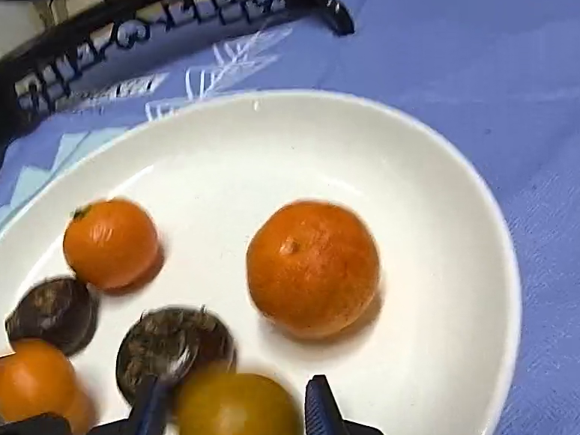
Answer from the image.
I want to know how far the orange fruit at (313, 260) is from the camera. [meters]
around 0.141 m
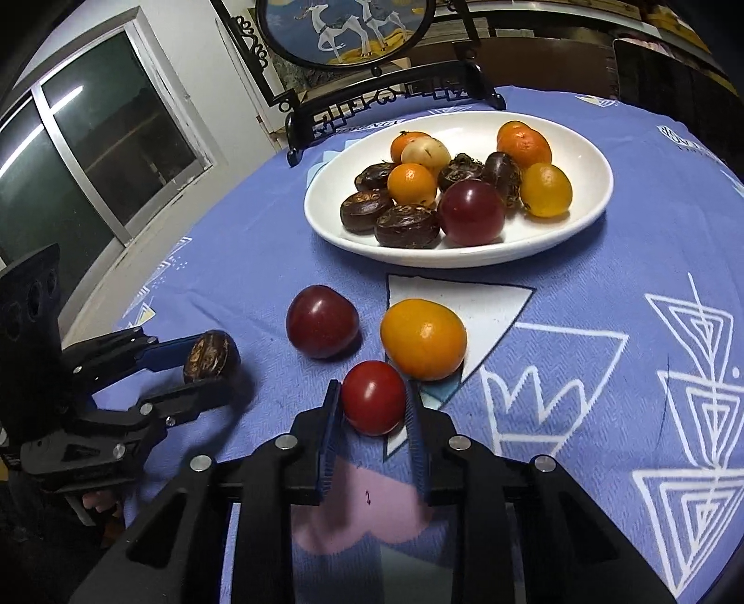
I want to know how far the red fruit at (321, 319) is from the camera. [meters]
around 0.137 m
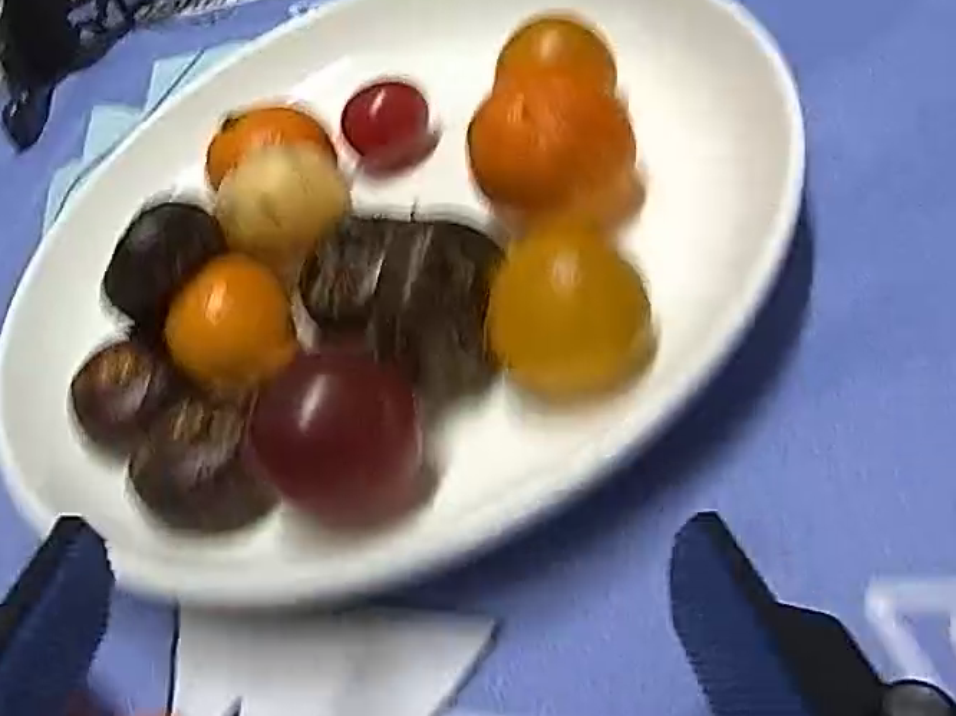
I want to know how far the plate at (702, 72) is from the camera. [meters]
around 0.246 m
